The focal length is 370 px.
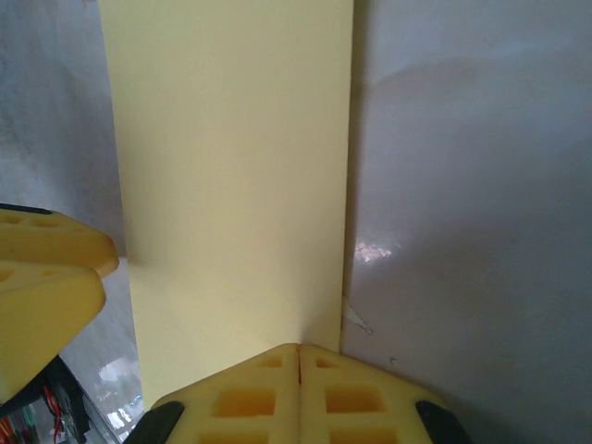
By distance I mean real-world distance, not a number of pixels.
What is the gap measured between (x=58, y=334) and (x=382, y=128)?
0.375 ft

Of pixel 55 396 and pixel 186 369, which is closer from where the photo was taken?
pixel 186 369

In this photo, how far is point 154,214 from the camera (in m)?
0.129

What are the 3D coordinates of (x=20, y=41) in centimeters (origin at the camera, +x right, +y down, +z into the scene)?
(-13.7, -9.2, 17.9)

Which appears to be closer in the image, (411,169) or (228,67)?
(411,169)

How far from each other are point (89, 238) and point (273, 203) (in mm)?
100

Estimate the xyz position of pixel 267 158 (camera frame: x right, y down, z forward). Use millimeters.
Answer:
(-6, -15, 83)

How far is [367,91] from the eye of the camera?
0.063 meters

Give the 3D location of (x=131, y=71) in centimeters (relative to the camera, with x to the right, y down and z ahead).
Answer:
(-5.2, -4.9, 11.5)

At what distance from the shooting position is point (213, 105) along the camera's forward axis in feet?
0.300

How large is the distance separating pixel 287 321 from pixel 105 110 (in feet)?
0.342

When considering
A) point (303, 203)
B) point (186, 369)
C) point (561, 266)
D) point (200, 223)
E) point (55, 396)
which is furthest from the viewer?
point (55, 396)

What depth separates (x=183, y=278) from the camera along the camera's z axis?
126 mm

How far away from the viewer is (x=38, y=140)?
0.204 metres

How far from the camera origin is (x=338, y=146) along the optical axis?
0.229 feet

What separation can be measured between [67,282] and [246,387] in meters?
0.077

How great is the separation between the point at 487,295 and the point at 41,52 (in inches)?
7.96

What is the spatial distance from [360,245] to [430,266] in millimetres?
14

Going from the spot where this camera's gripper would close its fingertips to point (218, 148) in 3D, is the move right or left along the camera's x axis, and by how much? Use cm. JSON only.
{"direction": "left", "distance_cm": 2.1}

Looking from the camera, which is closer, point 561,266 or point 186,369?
point 561,266

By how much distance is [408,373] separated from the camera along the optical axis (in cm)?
7.3

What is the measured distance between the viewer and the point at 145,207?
0.434 ft

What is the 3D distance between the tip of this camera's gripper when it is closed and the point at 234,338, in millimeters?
28

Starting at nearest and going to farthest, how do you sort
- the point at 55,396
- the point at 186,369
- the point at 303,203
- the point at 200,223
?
the point at 303,203, the point at 200,223, the point at 186,369, the point at 55,396

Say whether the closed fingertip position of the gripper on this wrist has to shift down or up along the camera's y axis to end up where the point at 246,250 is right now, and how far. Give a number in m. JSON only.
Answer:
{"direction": "up", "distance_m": 0.029}

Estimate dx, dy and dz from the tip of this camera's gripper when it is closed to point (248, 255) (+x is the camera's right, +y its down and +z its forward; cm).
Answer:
(-1.3, -2.7, 0.5)

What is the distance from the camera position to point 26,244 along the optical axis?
139 millimetres
